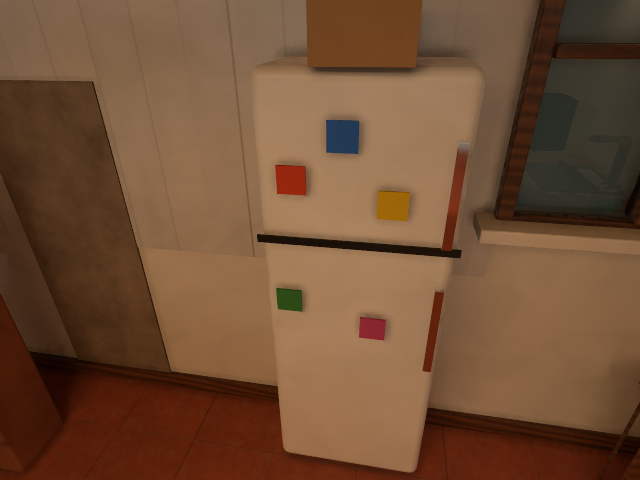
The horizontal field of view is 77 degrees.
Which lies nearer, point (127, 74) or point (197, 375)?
point (127, 74)

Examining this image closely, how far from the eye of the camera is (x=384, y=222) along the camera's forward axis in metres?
1.364

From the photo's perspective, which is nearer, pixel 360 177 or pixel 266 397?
pixel 360 177

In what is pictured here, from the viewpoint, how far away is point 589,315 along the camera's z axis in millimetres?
1787

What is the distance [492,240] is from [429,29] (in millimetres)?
778

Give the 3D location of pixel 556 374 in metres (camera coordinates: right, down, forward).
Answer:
(1.169, 0.665, 1.977)

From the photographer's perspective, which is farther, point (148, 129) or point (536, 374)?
point (536, 374)

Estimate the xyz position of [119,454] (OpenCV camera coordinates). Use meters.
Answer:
(-1.068, 1.143, 2.130)

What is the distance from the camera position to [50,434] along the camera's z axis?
2192mm

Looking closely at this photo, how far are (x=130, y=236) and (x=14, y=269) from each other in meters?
0.877

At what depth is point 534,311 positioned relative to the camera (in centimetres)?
182.8

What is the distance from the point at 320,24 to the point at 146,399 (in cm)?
232.1

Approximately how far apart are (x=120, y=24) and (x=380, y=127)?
1121 mm

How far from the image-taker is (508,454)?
6.909 ft

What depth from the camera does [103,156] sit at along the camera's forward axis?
182.9 cm

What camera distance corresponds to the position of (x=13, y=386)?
1944 millimetres

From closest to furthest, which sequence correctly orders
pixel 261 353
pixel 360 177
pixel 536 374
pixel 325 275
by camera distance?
pixel 360 177
pixel 325 275
pixel 536 374
pixel 261 353

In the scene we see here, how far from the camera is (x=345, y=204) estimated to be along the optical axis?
4.453 feet

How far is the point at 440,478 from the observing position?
6.563ft

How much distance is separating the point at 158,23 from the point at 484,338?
197.0 centimetres

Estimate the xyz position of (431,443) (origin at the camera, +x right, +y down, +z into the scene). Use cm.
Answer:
(60.4, 110.2, 216.5)

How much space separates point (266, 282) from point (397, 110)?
3.771 ft

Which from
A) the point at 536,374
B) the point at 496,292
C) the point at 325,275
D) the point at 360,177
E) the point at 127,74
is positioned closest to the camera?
the point at 360,177
